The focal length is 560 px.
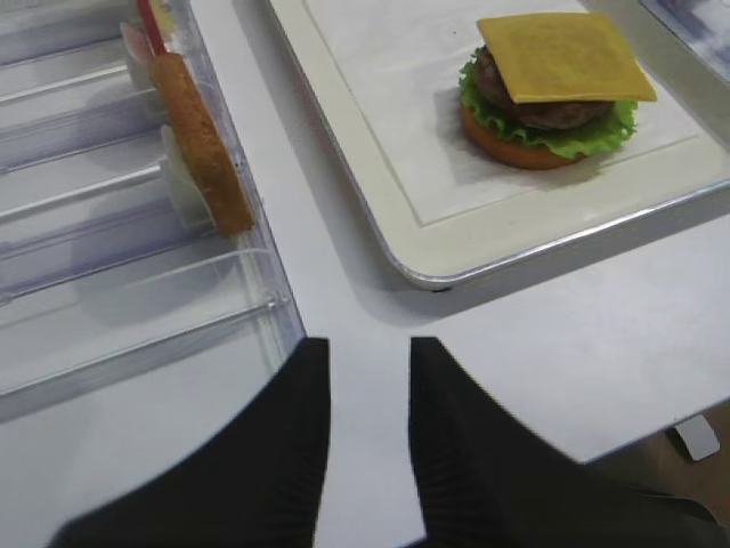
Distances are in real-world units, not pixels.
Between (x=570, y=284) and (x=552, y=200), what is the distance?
0.189 ft

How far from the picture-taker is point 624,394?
277mm

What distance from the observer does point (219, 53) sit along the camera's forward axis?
42.5cm

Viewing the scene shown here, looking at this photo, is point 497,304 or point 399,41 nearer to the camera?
point 497,304

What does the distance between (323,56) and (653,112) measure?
0.234m

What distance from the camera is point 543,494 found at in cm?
6.2

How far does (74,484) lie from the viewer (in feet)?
0.853

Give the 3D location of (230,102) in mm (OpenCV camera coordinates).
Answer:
(-96, -103, 397)

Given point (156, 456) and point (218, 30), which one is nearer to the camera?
point (156, 456)

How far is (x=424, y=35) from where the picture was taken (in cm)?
42.7

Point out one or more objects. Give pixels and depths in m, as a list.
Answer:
- cheese [565, 55]: 0.343 m

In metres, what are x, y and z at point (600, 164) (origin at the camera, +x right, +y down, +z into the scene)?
(0.148, -0.052, 0.355)

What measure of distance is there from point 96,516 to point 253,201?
0.967 feet

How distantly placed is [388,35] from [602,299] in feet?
0.827

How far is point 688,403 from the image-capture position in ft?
0.900

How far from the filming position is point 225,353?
29.3cm

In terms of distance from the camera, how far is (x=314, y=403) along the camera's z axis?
9.3cm

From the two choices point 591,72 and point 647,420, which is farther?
point 591,72
